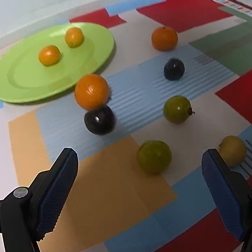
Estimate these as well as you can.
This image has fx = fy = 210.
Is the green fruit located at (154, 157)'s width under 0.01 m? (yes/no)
no
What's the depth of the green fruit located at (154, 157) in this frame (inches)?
6.4
